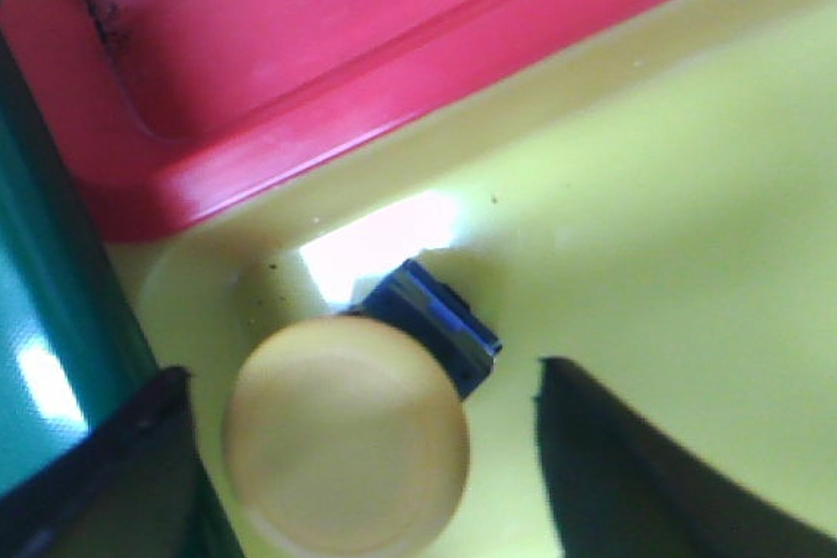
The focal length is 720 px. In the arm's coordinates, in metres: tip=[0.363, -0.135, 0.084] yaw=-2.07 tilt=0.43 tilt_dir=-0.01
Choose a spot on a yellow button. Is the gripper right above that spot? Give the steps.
Yellow button: at (345, 429)
Going straight down, the gripper lands at: (380, 419)
Error right in the picture ≈ -0.003 m
Error up in the picture ≈ 0.001 m
Picture right, in the arm's axes = (cos(yaw), sin(yaw)) = (cos(-2.07), sin(-2.07)) = (-0.479, -0.878)
Picture up, in the arm's axes = (-sin(yaw), cos(yaw)) = (0.878, -0.479)
Move = error right × picture right + error up × picture up = -0.003 × (-0.479, -0.878) + 0.001 × (0.878, -0.479) = (0.002, 0.002) m
Target = tip + move = (0.363, -0.135) + (0.002, 0.002) = (0.365, -0.133) m
Distance to move = √(0.002² + 0.002²) = 0.003 m
Lined up (within 0.02 m)? 0.003 < 0.02, so yes
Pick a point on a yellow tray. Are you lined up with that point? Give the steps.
Yellow tray: at (626, 201)
Going straight down, the gripper lands at: (380, 419)
Error right in the picture ≈ 0.047 m
Error up in the picture ≈ 0.036 m
Picture right, in the arm's axes = (cos(yaw), sin(yaw)) = (cos(-2.07), sin(-2.07)) = (-0.479, -0.878)
Picture up, in the arm's axes = (-sin(yaw), cos(yaw)) = (0.878, -0.479)
Move = error right × picture right + error up × picture up = 0.047 × (-0.479, -0.878) + 0.036 × (0.878, -0.479) = (0.009, -0.059) m
Target = tip + move = (0.363, -0.135) + (0.009, -0.059) = (0.372, -0.194) m
Distance to move = √(0.009² + (-0.059)²) = 0.060 m
Lined up (within 0.02 m)? 0.060 ≥ 0.02, so no
